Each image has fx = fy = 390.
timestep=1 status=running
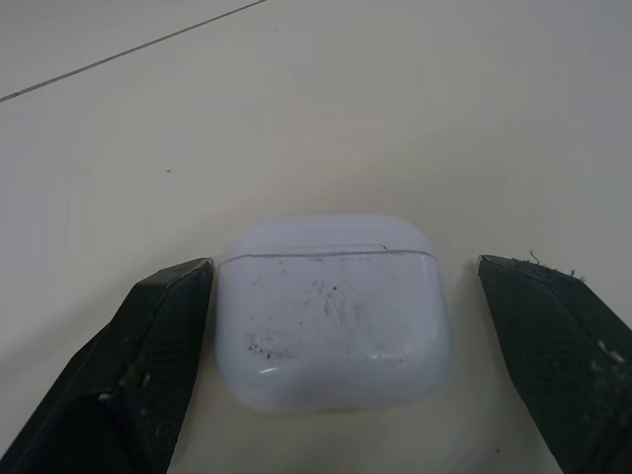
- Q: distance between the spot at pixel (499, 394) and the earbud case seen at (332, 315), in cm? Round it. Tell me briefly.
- 4 cm or so.
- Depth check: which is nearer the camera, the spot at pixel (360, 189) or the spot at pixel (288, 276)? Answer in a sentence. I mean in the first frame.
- I'd say the spot at pixel (288, 276).
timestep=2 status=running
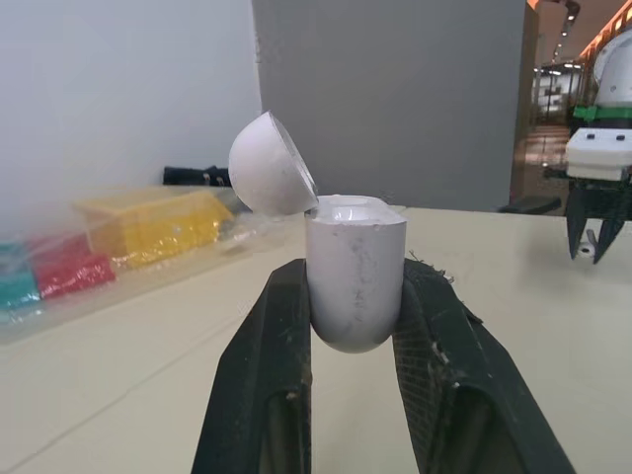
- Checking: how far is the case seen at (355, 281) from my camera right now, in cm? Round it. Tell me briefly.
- About 7 cm.
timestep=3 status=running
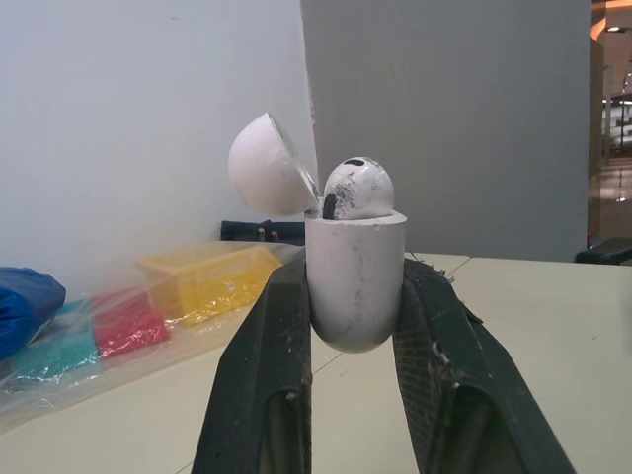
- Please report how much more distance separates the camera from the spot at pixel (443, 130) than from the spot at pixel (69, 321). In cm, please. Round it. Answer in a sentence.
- That's about 39 cm.
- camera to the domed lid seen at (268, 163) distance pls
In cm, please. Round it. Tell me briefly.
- About 7 cm.
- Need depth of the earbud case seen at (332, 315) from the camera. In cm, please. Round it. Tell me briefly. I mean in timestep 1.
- 8 cm from the camera.
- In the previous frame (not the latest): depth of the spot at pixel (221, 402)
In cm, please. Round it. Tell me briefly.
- Maybe 6 cm.
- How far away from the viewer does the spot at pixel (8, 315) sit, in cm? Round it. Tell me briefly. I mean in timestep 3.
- Approximately 36 cm.
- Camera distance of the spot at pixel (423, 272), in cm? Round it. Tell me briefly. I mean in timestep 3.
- Depth: 8 cm.
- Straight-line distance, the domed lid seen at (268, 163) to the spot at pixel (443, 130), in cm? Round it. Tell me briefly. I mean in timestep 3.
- Around 85 cm, point to point.
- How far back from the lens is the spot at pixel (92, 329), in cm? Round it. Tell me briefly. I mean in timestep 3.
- Approximately 42 cm.
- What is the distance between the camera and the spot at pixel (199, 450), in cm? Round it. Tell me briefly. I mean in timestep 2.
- Maybe 5 cm.
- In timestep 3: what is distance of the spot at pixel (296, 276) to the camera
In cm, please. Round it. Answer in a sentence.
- It's about 8 cm away.
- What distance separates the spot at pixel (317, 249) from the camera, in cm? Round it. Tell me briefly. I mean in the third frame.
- Close to 8 cm.
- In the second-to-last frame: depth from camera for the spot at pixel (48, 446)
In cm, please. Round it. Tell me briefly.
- 22 cm or so.
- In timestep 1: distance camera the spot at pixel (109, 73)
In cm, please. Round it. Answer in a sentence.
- I'd say 14 cm.
